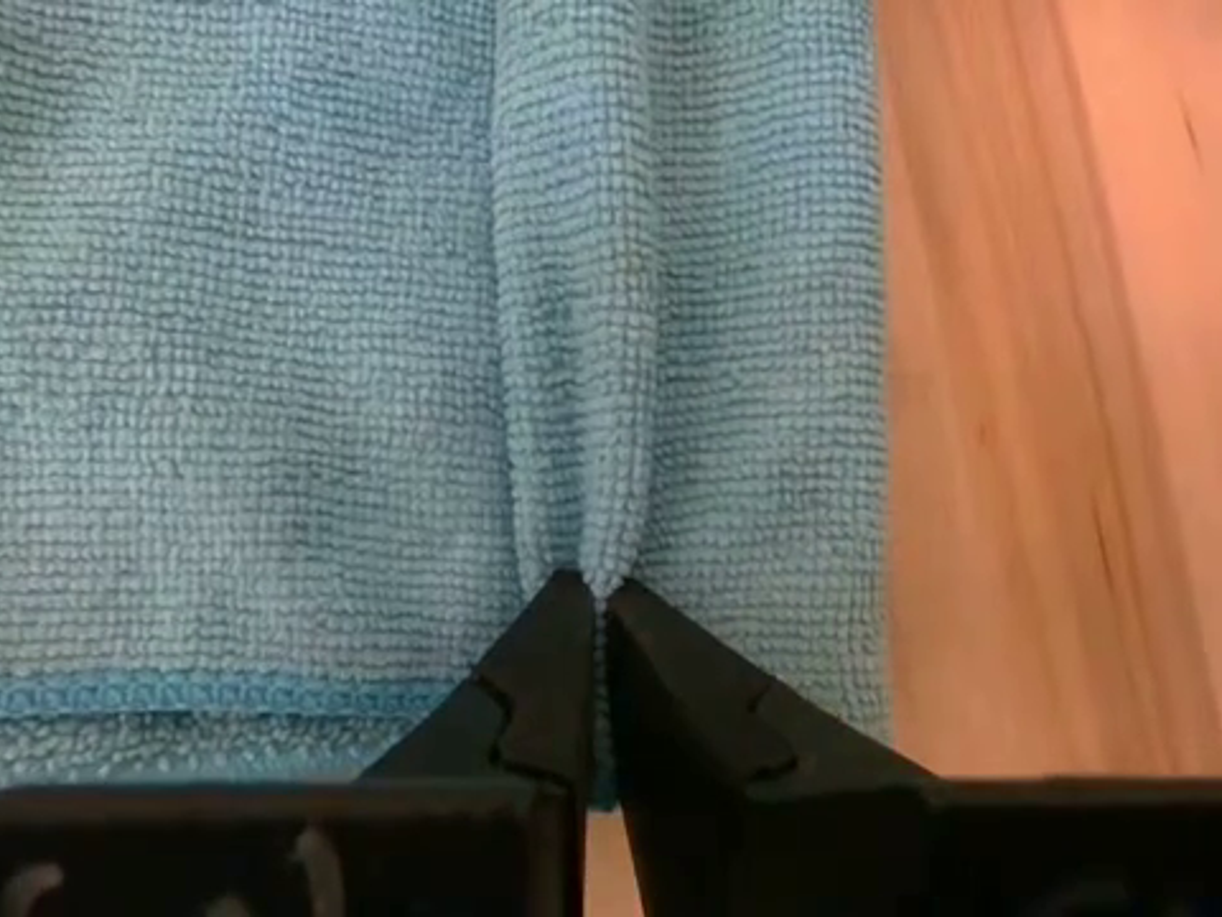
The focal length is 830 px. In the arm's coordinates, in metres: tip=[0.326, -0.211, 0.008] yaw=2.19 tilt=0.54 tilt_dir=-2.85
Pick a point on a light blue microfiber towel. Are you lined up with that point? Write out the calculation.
Light blue microfiber towel: pixel (276, 317)
Going straight down, the gripper lands at: (595, 610)
Gap right in the picture ~ -0.042 m
Gap up in the picture ~ 0.039 m
Picture right, in the arm's axes = (cos(yaw), sin(yaw)) = (cos(2.19), sin(2.19)) = (-0.580, 0.814)
Picture up, in the arm's axes = (-sin(yaw), cos(yaw)) = (-0.814, -0.580)
Move = gap right * picture right + gap up * picture up = -0.042 * (-0.580, 0.814) + 0.039 * (-0.814, -0.580) = (-0.007, -0.057) m
Goal = tip + move = (0.326, -0.211) + (-0.007, -0.057) = (0.319, -0.268) m
Distance to move = sqrt((-0.007)**2 + (-0.057)**2) = 0.057 m
Lined up (within 0.02 m)? 0.057 >= 0.02, so no
